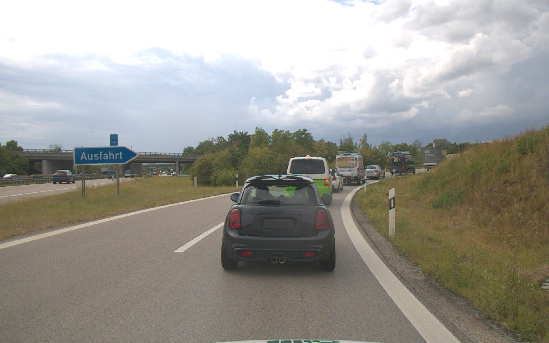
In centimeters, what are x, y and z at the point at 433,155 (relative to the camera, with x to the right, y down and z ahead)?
(2453, -195, 7341)

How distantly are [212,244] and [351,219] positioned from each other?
19.2 ft

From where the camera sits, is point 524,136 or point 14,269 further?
point 524,136

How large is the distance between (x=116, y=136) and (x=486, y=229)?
20.6 m

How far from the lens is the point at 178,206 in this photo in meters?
18.4

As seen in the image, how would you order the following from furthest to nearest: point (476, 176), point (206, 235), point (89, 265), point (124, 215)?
point (476, 176) > point (124, 215) > point (206, 235) > point (89, 265)

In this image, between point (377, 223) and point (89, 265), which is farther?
point (377, 223)

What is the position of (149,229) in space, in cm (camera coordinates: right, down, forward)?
(-327, 146, 1169)

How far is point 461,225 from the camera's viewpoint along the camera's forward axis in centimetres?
1443

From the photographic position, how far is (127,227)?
11.8m

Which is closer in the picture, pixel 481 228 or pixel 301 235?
pixel 301 235

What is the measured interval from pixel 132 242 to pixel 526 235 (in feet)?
29.0

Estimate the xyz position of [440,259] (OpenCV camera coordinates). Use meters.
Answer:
(2.67, 1.43, 7.64)

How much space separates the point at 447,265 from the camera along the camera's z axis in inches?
265

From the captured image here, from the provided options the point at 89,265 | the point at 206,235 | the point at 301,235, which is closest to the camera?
the point at 301,235

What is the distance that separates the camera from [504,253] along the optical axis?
28.1 feet

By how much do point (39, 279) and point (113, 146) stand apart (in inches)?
825

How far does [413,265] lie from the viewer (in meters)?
7.67

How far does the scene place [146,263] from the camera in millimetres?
7501

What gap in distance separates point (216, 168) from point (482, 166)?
37.7 m

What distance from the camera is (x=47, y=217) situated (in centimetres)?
1444

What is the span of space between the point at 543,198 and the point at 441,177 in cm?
1347

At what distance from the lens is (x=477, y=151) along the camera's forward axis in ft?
84.3
